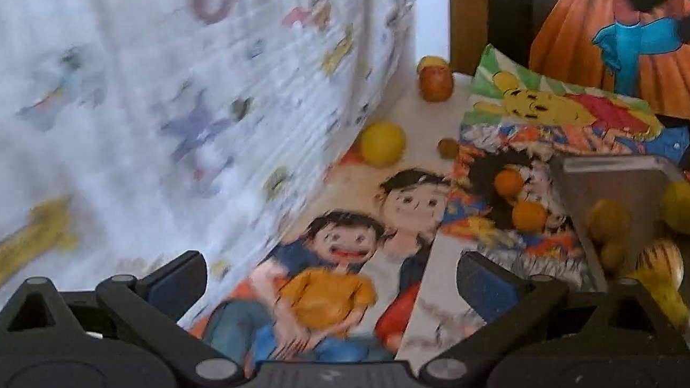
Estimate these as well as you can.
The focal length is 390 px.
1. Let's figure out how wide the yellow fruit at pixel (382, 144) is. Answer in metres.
about 0.058 m
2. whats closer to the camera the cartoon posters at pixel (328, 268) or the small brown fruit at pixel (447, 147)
the cartoon posters
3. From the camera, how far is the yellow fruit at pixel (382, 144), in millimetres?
about 468 mm
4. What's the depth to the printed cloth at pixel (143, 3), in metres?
about 0.169 m
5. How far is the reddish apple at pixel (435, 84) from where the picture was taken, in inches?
about 25.2 in
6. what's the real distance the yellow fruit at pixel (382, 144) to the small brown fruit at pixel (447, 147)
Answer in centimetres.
about 8.9 cm
